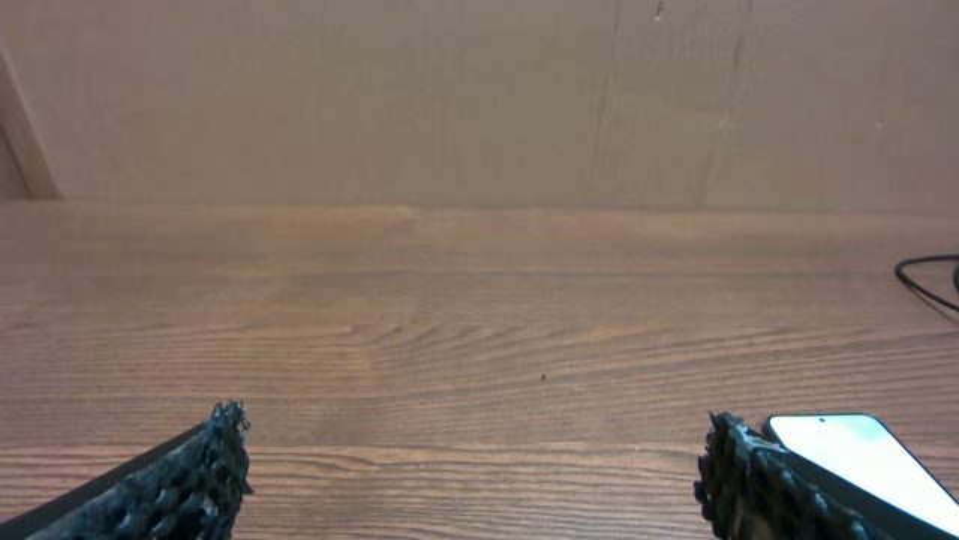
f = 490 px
Projected onto the approach axis, the distance from the fingertips to the phone comes to 15 cm.
From the hand camera's perspective, the phone is offset from the gripper centerline by 15 cm down.
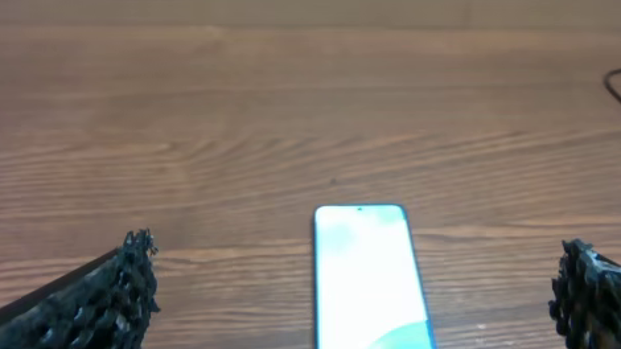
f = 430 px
Projected onto the approach axis, the distance from the fingertips to the phone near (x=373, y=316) comes to 13 cm.
From the hand camera's perspective, the phone is offset from the gripper centerline by 18 cm down.
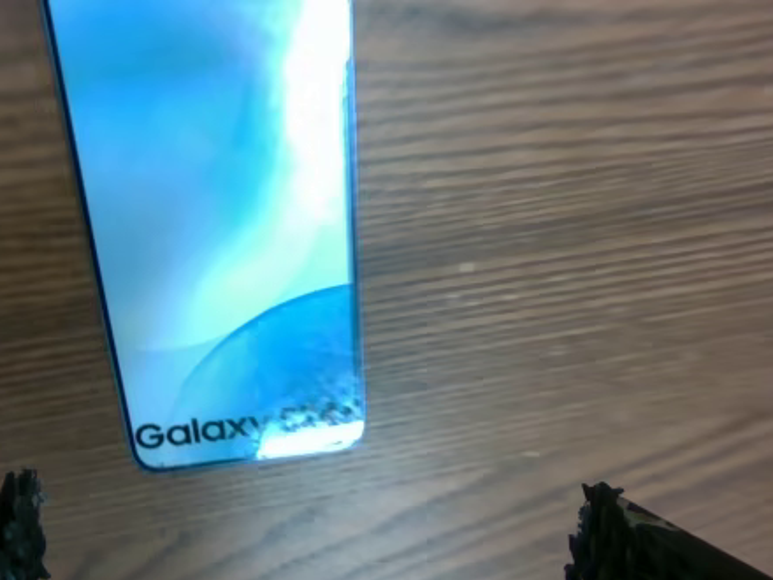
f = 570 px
Projected onto the approach axis, the distance from the fingertips to the phone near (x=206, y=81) comes to 9 cm.
From the hand camera's perspective, the phone is offset from the gripper centerline by 6 cm up.
